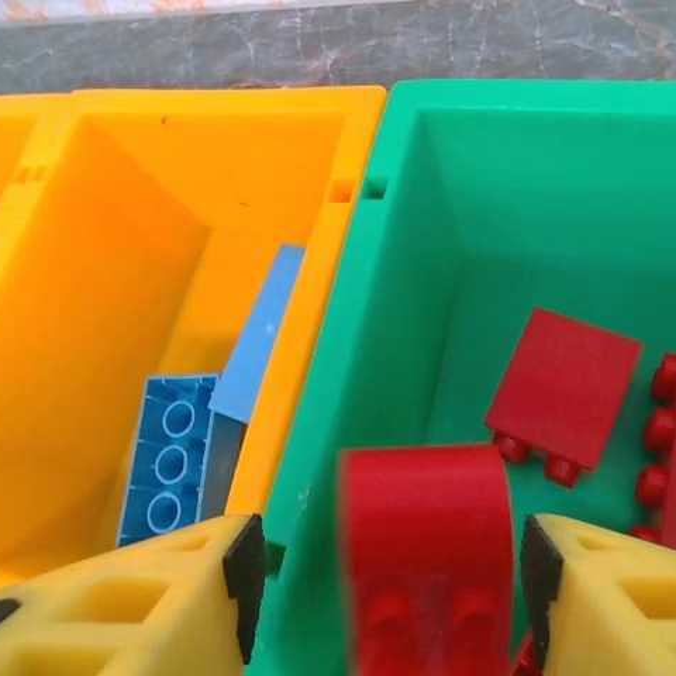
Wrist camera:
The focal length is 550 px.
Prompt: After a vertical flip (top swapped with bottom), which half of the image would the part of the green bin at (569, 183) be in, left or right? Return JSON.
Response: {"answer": "right"}

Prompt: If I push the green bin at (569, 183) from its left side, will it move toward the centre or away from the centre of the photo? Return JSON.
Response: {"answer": "away from the centre"}

